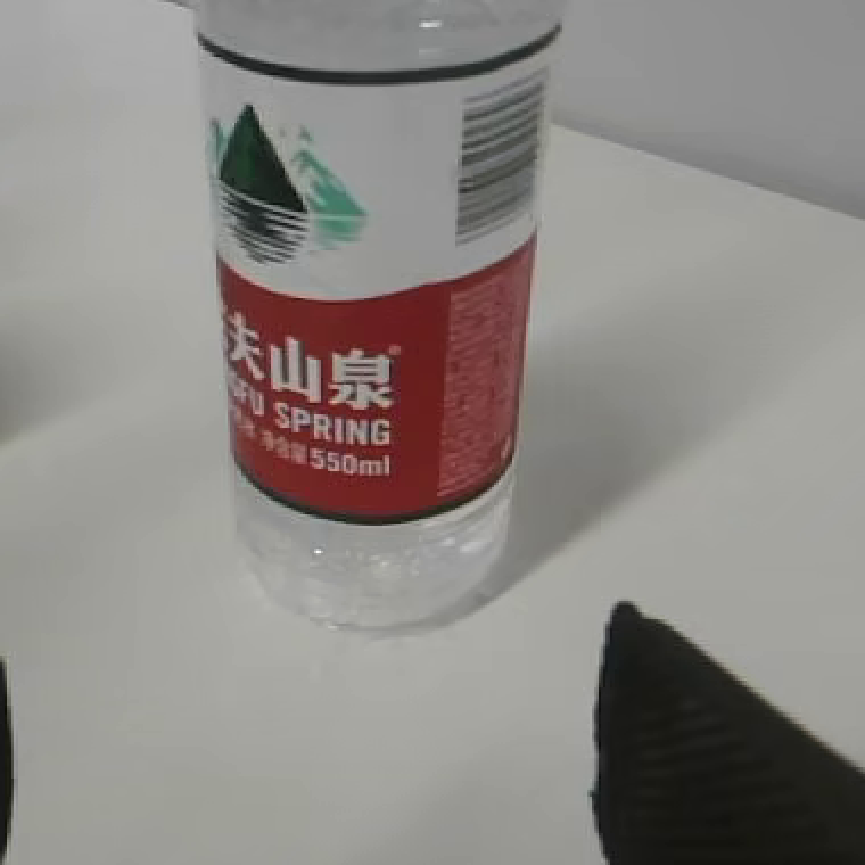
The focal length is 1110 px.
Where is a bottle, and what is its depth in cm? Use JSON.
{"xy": [376, 278], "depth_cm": 19.5}
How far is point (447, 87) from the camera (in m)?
0.177
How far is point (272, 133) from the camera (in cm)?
18.7
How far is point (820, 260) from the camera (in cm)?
37.7
